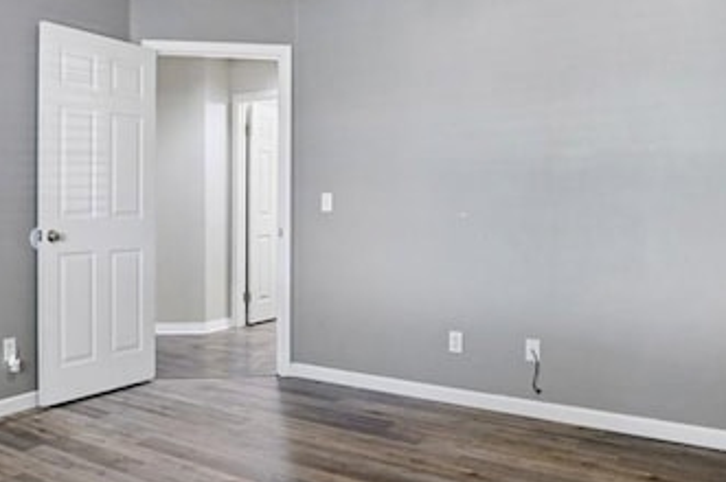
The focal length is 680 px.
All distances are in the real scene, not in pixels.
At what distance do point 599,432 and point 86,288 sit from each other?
8.95ft

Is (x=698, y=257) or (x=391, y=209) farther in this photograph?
(x=391, y=209)

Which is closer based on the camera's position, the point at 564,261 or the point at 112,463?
the point at 112,463

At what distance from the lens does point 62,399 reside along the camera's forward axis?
3483 mm

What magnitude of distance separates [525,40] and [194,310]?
11.2ft

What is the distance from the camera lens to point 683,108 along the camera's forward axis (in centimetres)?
344

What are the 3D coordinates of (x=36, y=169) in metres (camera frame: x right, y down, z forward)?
(-1.76, -0.38, 3.38)

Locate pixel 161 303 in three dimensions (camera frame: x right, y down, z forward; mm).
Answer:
(-1736, 539, 5621)

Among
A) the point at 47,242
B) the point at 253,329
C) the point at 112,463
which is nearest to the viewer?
the point at 112,463

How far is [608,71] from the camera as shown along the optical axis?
11.8 feet

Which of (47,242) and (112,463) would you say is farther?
(47,242)

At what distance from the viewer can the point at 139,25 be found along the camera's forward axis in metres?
3.99

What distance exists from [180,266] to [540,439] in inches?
131

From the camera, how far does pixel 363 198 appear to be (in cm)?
423

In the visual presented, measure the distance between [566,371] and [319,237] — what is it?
1.58 m

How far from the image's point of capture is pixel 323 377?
4.33 metres

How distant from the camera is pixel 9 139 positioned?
325cm

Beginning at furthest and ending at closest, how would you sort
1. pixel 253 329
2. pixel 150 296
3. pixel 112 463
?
1. pixel 253 329
2. pixel 150 296
3. pixel 112 463

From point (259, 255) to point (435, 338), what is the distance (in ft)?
8.76

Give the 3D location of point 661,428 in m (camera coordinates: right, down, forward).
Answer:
(1.34, 0.86, 3.54)

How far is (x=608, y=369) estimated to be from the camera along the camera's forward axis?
363cm

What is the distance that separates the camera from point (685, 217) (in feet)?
11.3

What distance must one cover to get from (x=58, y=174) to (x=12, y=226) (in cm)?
37
